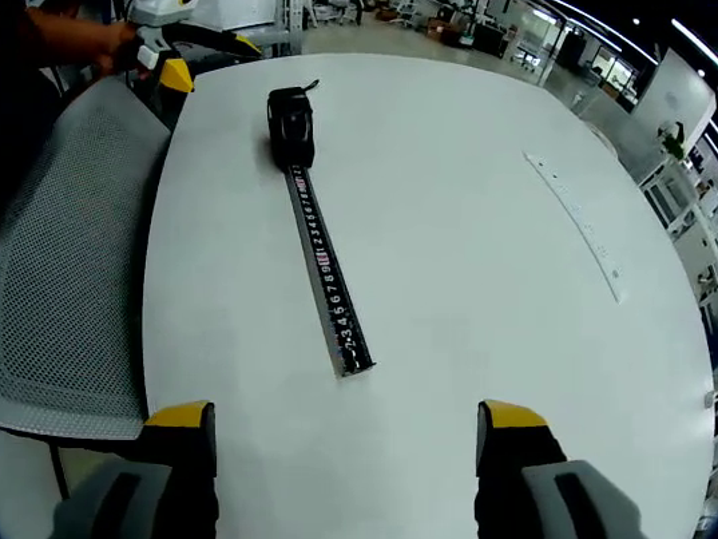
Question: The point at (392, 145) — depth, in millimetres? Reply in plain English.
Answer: The point at (392, 145) lies at roughly 366 millimetres from the camera.

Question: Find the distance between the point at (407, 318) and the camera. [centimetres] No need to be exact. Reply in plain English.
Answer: From the lens, the point at (407, 318) is about 25 centimetres away.

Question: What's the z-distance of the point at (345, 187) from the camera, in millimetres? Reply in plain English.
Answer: From the lens, the point at (345, 187) is about 313 millimetres away.

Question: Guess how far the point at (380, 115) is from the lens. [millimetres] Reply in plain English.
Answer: The depth of the point at (380, 115) is 405 millimetres.

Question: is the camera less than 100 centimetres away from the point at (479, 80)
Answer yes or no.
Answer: Yes.

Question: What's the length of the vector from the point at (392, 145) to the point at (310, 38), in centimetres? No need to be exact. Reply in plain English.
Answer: The point at (310, 38) lies at a distance from the point at (392, 145) of about 364 centimetres.

